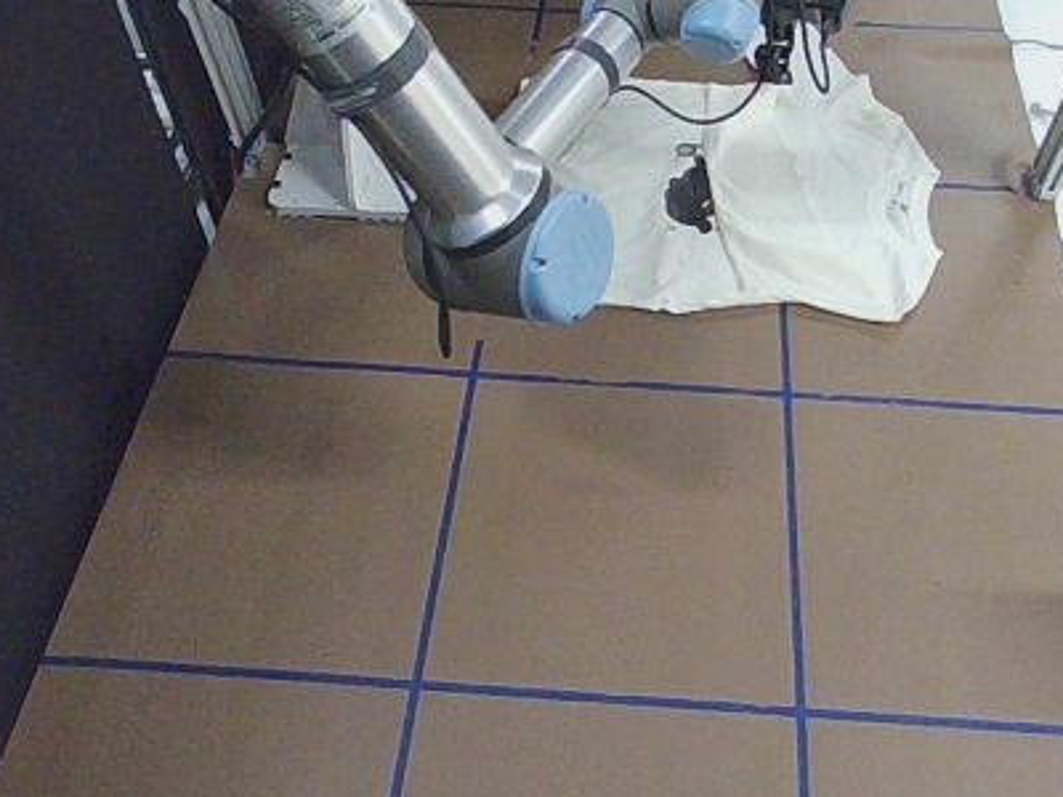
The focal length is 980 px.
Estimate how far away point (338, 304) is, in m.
1.321
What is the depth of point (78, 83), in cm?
108.3
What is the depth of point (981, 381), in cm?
125.4
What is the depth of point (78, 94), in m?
1.085
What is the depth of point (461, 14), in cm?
170.6
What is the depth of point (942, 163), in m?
1.488
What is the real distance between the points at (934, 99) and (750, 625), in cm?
97.0
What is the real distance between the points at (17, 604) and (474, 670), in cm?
50.1
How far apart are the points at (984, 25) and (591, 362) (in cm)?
100.5
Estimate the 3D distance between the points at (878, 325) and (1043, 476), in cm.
28.3
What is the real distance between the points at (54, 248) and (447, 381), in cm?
45.8
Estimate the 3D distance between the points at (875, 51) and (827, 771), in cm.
119.4
